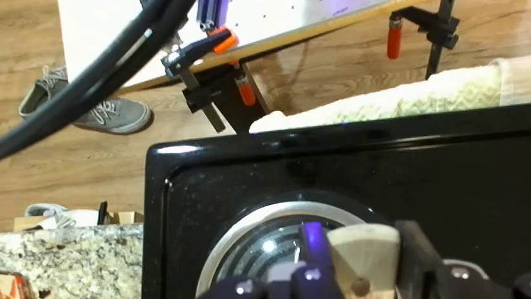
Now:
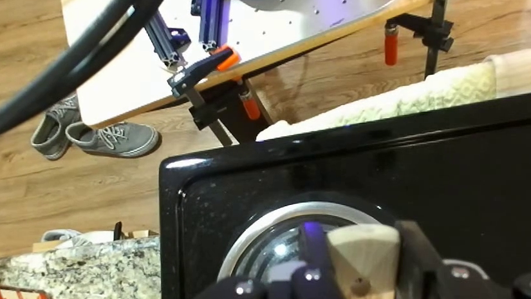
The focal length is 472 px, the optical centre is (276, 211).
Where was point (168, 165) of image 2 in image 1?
[156, 151]
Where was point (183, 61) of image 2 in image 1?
[179, 39]
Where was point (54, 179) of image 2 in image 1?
[41, 151]
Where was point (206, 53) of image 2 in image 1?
[203, 34]
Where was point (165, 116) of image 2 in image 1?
[158, 94]
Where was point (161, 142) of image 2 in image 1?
[153, 120]
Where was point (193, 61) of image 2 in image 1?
[189, 41]
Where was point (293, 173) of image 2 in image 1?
[285, 169]
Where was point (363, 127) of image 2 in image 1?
[361, 126]
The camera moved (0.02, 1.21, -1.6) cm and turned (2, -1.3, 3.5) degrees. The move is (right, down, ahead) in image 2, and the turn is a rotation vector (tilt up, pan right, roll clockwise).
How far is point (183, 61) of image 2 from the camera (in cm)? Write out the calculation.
Same point in image 1: (179, 39)
Lens distortion: small
With the camera's turn undone = (179, 39) rotated by (-2, 1.3, -3.5) degrees = (182, 64)
Disparity in y = 64 − 61 = 3 px, too small to triangulate
Estimated depth ≈ 67.4 cm
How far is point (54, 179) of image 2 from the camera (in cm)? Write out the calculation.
Same point in image 1: (41, 151)
Lens distortion: small
With the camera's turn undone = (41, 151) rotated by (-2, 1.3, -3.5) degrees = (52, 182)
Disparity in y = 182 − 179 = 3 px, too small to triangulate
Estimated depth ≈ 154.2 cm
